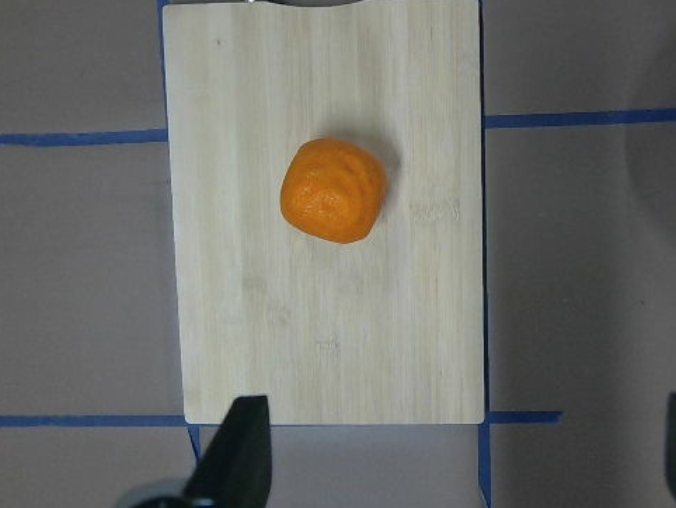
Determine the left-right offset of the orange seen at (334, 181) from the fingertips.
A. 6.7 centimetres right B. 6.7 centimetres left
B.
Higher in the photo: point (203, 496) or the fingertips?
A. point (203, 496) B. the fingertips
B.
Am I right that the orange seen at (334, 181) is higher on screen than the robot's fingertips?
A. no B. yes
B.
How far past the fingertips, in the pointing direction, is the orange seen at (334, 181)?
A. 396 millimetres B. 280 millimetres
B.
